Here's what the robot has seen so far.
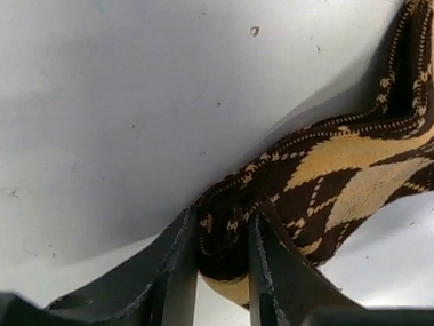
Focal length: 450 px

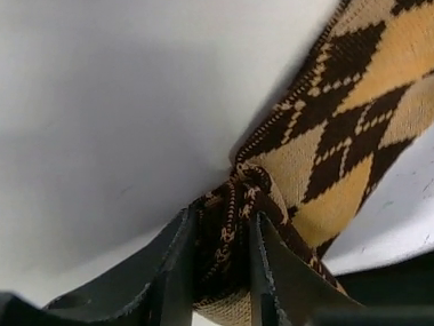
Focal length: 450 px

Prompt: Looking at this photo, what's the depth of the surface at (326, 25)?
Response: 146 millimetres

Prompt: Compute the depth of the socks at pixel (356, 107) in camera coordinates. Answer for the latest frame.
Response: 161 millimetres

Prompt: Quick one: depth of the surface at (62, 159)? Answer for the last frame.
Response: 125 millimetres

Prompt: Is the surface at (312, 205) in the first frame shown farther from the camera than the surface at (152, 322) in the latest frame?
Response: yes

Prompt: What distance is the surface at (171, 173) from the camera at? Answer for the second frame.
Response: 146 millimetres

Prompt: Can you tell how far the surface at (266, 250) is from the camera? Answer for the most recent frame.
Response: 106 millimetres

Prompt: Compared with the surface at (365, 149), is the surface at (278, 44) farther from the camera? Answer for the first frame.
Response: no

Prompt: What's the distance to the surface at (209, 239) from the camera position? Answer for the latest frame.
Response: 150 millimetres

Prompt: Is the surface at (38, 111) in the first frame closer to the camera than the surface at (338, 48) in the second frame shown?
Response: yes

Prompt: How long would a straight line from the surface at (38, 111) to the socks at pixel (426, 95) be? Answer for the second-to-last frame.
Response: 114 millimetres

